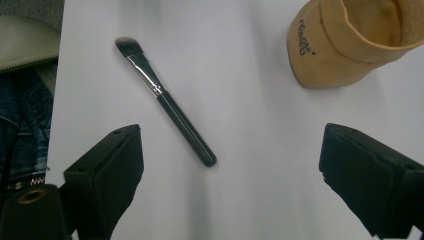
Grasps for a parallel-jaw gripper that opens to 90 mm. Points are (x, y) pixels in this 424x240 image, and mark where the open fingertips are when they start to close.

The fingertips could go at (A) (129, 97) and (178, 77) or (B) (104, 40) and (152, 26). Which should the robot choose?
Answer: A

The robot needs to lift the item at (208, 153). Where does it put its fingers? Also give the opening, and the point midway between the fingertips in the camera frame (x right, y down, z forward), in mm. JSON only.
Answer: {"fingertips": [[146, 108], [180, 88]], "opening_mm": 35, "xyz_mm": [-42, -19, 192]}

